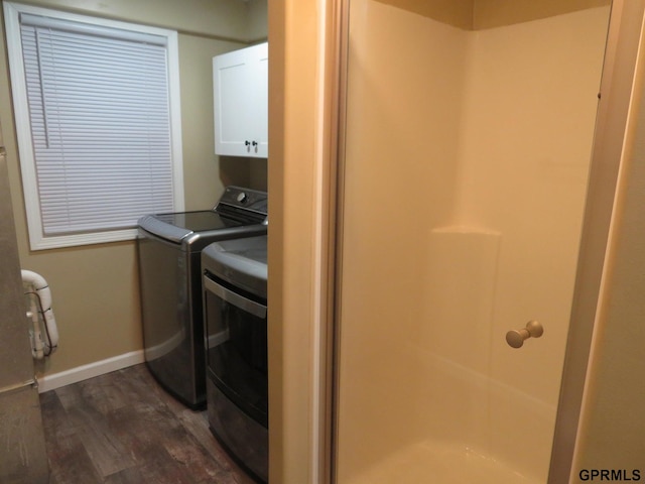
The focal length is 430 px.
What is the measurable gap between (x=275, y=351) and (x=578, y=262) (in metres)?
0.94

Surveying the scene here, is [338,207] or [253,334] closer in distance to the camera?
[338,207]

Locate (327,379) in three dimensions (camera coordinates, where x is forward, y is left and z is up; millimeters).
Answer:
(1436, -15, -461)

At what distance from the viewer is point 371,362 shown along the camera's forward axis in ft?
5.55

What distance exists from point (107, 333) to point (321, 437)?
1.87 m

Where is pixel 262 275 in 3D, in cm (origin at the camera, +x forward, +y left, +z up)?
(174, 24, -14)

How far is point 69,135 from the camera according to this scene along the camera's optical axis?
2.45 m

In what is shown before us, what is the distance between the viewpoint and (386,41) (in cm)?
151

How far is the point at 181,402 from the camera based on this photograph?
2.48 metres

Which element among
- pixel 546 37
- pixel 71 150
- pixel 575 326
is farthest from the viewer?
pixel 71 150

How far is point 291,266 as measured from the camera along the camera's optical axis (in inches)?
52.3

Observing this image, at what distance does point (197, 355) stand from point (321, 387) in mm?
1114

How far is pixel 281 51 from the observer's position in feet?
3.98

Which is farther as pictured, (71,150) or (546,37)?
(71,150)

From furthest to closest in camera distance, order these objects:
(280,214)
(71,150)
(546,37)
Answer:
(71,150) → (546,37) → (280,214)

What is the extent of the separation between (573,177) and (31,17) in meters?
2.70

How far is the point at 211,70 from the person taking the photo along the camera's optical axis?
9.58 feet

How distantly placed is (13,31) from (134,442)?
7.12ft

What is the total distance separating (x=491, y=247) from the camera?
6.07 feet

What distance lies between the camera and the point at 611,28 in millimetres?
726

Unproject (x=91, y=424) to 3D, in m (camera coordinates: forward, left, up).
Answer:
(2.29, 1.24, -0.97)

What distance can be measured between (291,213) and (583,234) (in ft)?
2.52

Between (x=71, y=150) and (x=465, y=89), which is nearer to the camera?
(x=465, y=89)
